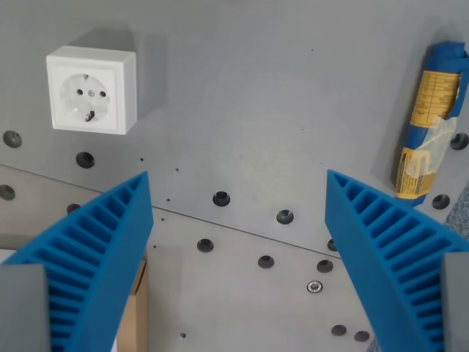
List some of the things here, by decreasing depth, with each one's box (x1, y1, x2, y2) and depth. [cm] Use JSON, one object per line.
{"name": "cardboard box", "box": [117, 260, 148, 352], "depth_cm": 46.0}
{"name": "blue plastic bag roll", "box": [396, 42, 469, 206], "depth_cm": 38.3}
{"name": "white power socket", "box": [46, 46, 137, 134], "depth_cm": 37.5}

